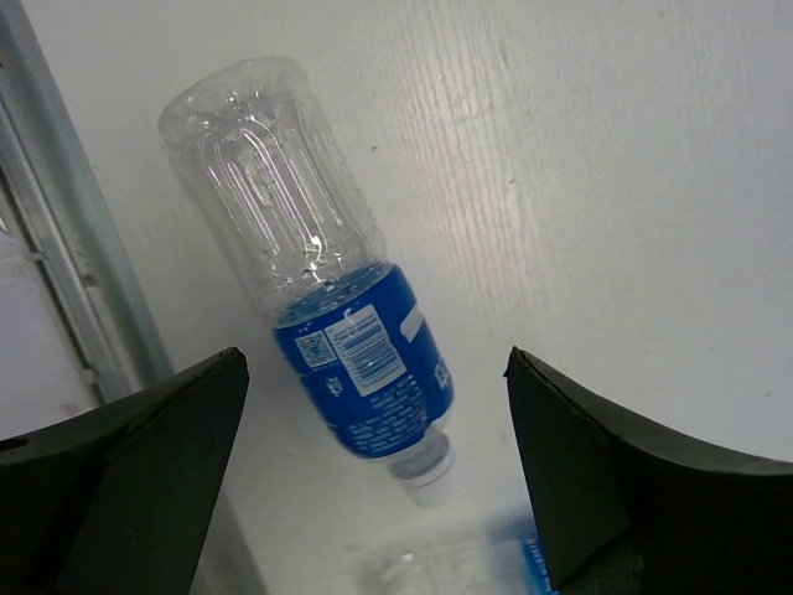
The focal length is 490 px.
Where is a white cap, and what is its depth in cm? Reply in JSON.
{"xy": [430, 489], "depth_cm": 23.1}
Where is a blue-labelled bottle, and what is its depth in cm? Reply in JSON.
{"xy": [257, 160], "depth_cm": 23.6}
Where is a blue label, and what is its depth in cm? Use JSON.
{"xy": [364, 356], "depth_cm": 19.3}
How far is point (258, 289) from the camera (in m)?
0.244
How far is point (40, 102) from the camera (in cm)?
22.2
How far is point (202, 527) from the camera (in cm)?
11.7
